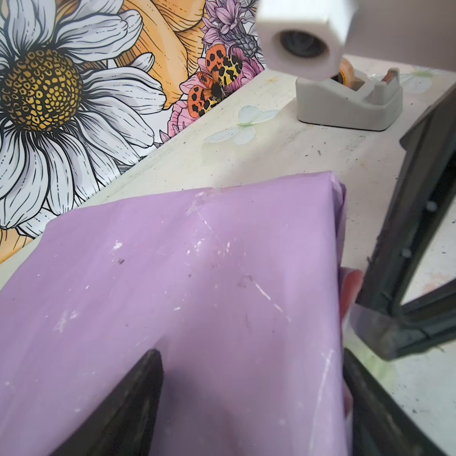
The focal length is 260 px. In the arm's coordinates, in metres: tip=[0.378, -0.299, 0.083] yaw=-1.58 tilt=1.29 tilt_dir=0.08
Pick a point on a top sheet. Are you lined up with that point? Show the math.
Top sheet: at (189, 276)
Spot straight below the gripper: (247, 367)
Offset right in the picture ≈ -0.024 m
Offset up in the picture ≈ 0.036 m
Picture right, in the arm's axes = (cos(yaw), sin(yaw)) = (cos(-1.58), sin(-1.58)) = (-0.009, -1.000)
Picture up, in the arm's axes = (-sin(yaw), cos(yaw)) = (1.000, -0.009)
Move = offset right × picture right + offset up × picture up = -0.024 × (-0.009, -1.000) + 0.036 × (1.000, -0.009) = (0.036, 0.024) m
Target = tip + move = (0.378, -0.299) + (0.036, 0.024) = (0.414, -0.275) m
Length of the move = √(0.036² + 0.024²) = 0.043 m
Lined up (within 0.02 m)? 0.043 ≥ 0.02, so no
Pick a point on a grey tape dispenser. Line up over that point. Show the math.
Grey tape dispenser: at (348, 103)
Spot straight below the gripper: (247, 367)
Offset right in the picture ≈ 0.108 m
Offset up in the picture ≈ 0.255 m
Picture right, in the arm's axes = (cos(yaw), sin(yaw)) = (cos(-1.58), sin(-1.58)) = (-0.009, -1.000)
Picture up, in the arm's axes = (-sin(yaw), cos(yaw)) = (1.000, -0.009)
Move = offset right × picture right + offset up × picture up = 0.108 × (-0.009, -1.000) + 0.255 × (1.000, -0.009) = (0.254, -0.110) m
Target = tip + move = (0.378, -0.299) + (0.254, -0.110) = (0.632, -0.409) m
Length of the move = √(0.254² + (-0.110)²) = 0.277 m
Lined up already (within 0.02 m)? 0.277 ≥ 0.02, so no
